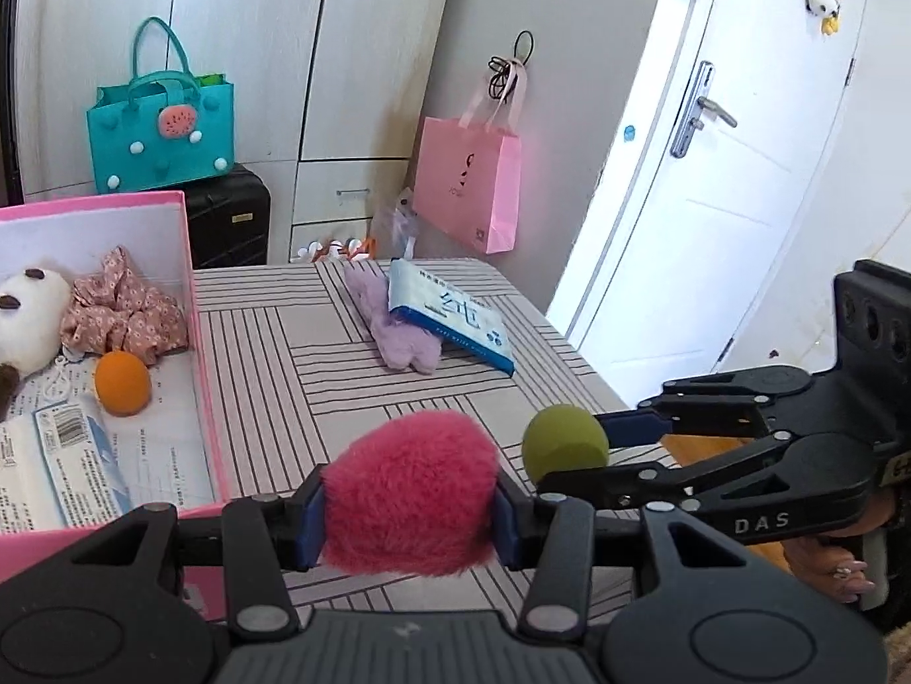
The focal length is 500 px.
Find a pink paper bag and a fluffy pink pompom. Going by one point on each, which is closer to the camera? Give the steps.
Pink paper bag: pixel (469, 163), depth ≈ 103.1 cm
Fluffy pink pompom: pixel (410, 494), depth ≈ 13.0 cm
Compare the depths: 13.0 < 103.1
Closer to the camera: fluffy pink pompom
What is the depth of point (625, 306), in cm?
109.8
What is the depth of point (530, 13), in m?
0.871
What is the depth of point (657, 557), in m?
0.075
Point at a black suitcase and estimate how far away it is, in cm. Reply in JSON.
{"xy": [227, 207], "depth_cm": 92.9}
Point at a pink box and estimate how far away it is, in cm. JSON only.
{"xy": [21, 234], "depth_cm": 29.0}
